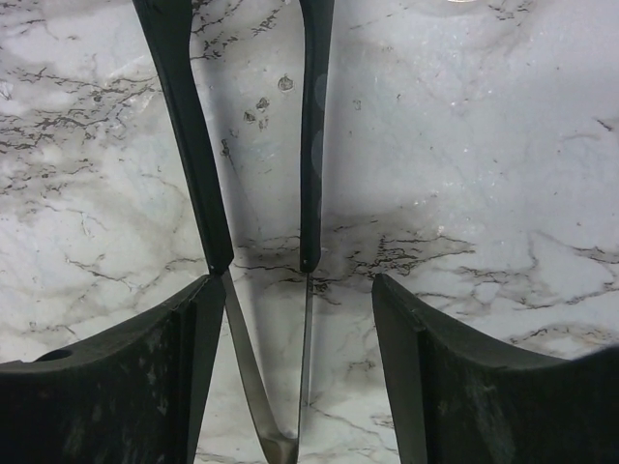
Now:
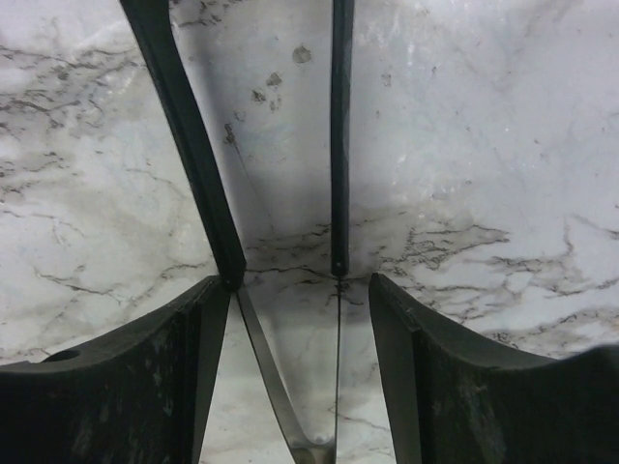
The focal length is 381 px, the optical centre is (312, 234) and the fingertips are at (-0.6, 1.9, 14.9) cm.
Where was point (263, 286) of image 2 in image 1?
[250, 281]
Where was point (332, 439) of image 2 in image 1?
[297, 435]
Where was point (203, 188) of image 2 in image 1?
[198, 187]
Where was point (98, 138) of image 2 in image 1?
[121, 148]
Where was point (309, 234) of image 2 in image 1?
[291, 237]
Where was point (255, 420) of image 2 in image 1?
[243, 408]
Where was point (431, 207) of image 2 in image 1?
[400, 217]
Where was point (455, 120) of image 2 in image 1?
[418, 140]
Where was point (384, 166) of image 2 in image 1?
[357, 179]
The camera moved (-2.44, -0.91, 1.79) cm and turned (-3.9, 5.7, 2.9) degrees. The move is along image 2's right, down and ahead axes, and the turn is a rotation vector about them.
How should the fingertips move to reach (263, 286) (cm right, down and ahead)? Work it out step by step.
Match in image 1: (250, 281)
Lens distortion: small
With the camera's turn undone = (250, 281) rotated by (3.9, -5.7, -2.9) degrees = (213, 260)
Parallax in x = 213 - 263 = -50 px
Pixels from centre = 213 - 312 = -99 px
Depth = (focal length · move right - pixels from centre · move ahead) / parallax = (381 · (-2.44) - (-99) · 1.79) / (-50) = (-929.64 - (-177.21)) / (-50) = -752.43 / (-50) = 15.0 cm
Right of the camera = (x - centre x) · depth / focal length = (263 - 312) · 15.0 / 381 = -1.9 cm
Down from the camera = (y - centre y) · depth / focal length = (286 - 234) · 15.0 / 381 = 2.0 cm
Offset = (right, down, depth) - fingertips = (-1.9, 2.0, 15.0) - (-0.6, 1.9, 14.9) = (-1.3, 0.1, 0.1) cm
Between the fingers? yes
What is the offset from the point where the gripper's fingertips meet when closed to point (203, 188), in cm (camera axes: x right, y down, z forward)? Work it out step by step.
Match in image 1: (198, 187)
Lens distortion: small
With the camera's turn undone = (198, 187) rotated by (3.9, -5.7, -2.9) degrees = (151, 165)
Parallax in x = 151 - 203 = -52 px
Pixels from centre = 151 - 312 = -161 px
Depth = (focal length · move right - pixels from centre · move ahead) / parallax = (381 · (-2.44) - (-161) · 1.79) / (-52) = (-929.64 - (-288.19)) / (-52) = -641.45 / (-52) = 12.3 cm
Right of the camera = (x - centre x) · depth / focal length = (203 - 312) · 12.3 / 381 = -3.5 cm
Down from the camera = (y - centre y) · depth / focal length = (188 - 234) · 12.3 / 381 = -1.5 cm
Offset = (right, down, depth) - fingertips = (-3.5, -1.5, 12.3) - (-0.6, 1.9, 14.9) = (-2.9, -3.4, -2.6) cm
Between the fingers? no
